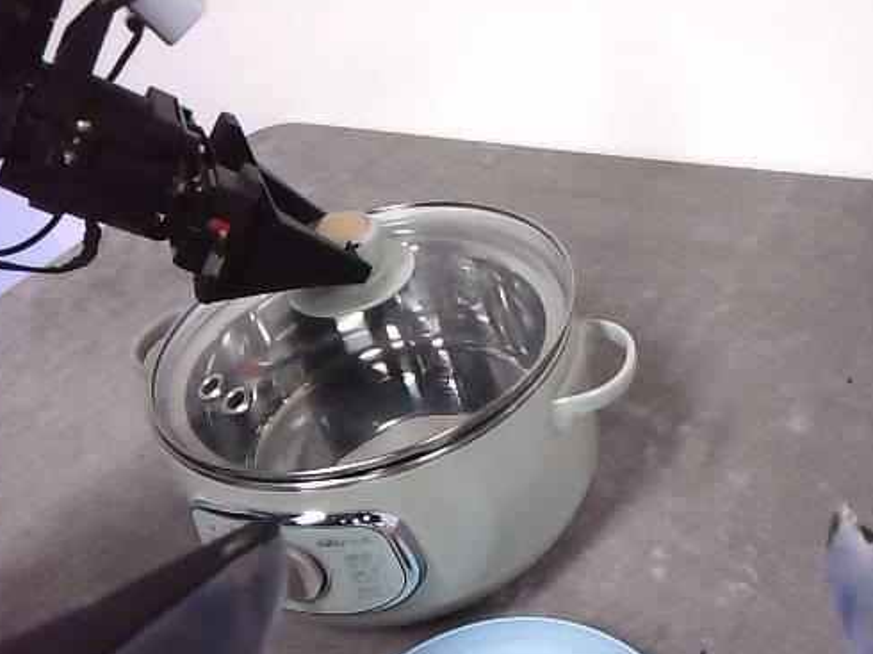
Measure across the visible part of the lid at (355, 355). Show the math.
Actual size ≈ 23.1 cm
Edge pixels: (176, 452), (561, 246)
Apparent size = √((561 - 176)² + (452 - 246)²) = 437 px
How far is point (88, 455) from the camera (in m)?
0.60
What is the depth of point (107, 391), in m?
0.66
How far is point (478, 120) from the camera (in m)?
0.92
